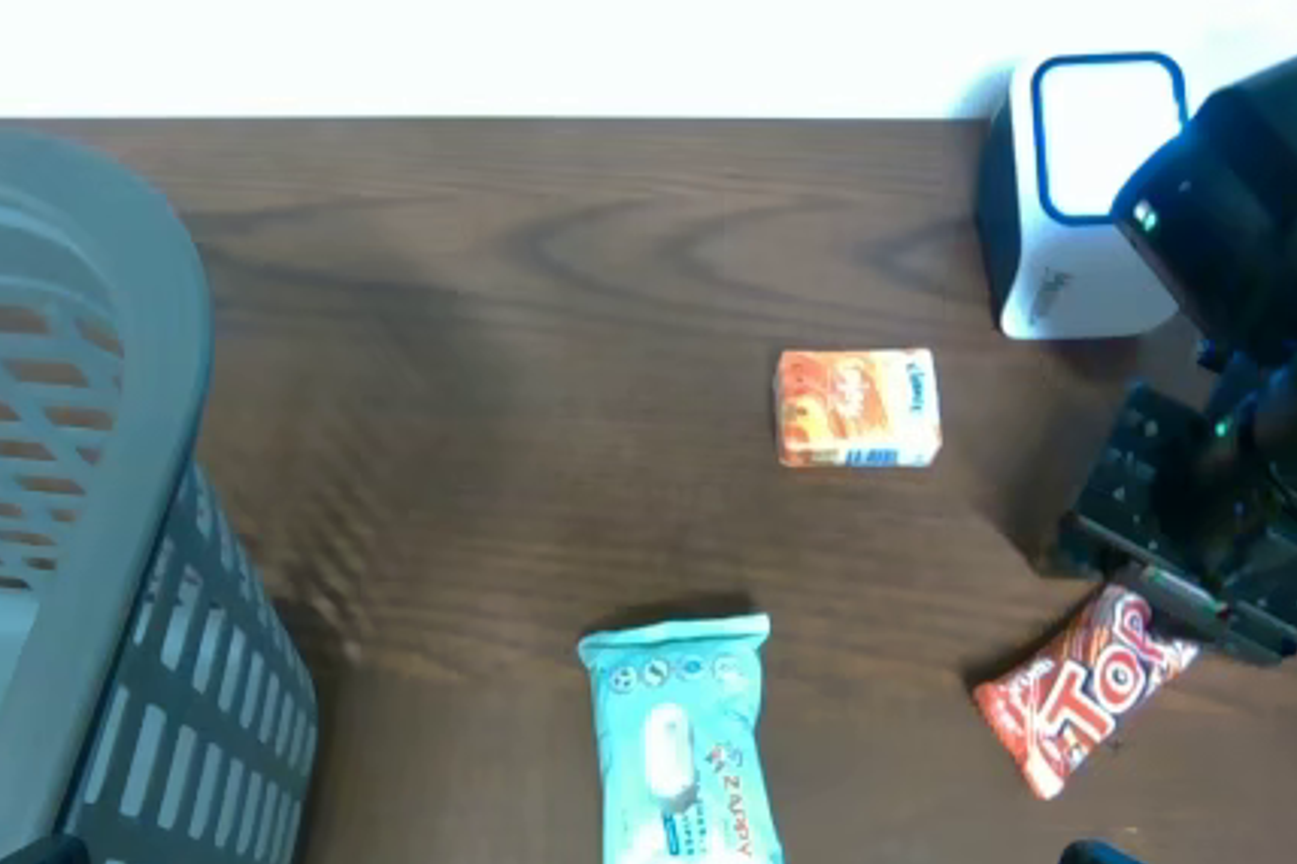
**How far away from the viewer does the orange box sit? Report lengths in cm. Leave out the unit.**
47.6

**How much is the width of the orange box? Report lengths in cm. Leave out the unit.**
7.6

